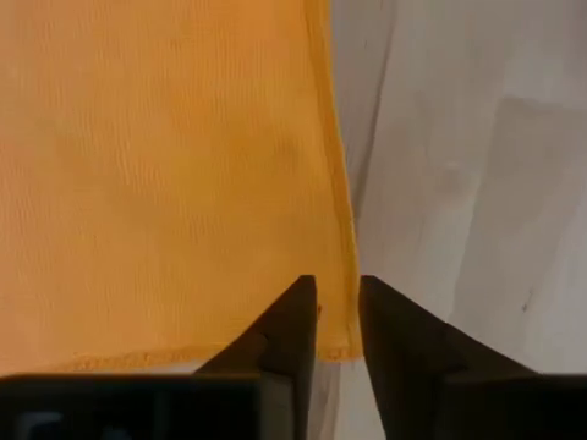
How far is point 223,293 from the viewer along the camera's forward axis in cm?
14.3

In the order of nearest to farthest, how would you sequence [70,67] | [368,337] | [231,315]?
[368,337] < [70,67] < [231,315]

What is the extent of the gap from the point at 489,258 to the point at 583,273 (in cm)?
4.7

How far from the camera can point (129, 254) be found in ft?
0.449

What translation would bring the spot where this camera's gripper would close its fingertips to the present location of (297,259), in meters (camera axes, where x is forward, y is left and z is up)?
(0.036, 0.012, 0.005)

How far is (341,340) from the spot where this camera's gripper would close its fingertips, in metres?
0.051

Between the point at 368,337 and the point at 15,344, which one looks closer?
the point at 368,337

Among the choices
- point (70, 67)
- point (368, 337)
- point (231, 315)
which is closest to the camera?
point (368, 337)

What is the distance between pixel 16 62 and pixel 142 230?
62mm

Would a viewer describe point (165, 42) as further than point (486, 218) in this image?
No

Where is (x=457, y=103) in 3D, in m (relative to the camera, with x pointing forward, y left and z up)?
(0.145, -0.061, 0.043)

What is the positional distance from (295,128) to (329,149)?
1.4 cm

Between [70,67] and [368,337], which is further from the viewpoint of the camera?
[70,67]

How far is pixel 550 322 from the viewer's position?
0.554 feet

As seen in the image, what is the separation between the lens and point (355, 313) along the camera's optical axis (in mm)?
151

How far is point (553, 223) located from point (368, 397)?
10.6cm

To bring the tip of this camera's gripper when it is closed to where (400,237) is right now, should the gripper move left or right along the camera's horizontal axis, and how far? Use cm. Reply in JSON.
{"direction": "right", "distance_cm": 2.8}

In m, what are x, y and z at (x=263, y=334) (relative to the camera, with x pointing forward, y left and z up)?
(0.070, 0.005, -0.020)

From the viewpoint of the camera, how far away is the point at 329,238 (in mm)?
144

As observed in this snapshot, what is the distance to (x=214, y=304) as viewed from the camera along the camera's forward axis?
0.143 metres

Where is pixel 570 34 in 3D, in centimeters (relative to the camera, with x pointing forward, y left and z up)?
(14.6, -10.5, 7.0)

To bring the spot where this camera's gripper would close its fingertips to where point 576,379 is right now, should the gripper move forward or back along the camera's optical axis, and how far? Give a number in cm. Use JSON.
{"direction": "back", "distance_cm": 7.4}

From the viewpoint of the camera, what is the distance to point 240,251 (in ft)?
0.464

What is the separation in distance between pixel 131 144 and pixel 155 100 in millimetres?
16

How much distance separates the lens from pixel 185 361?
0.477 feet

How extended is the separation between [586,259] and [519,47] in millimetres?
94

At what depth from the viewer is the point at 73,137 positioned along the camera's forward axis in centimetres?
12.7
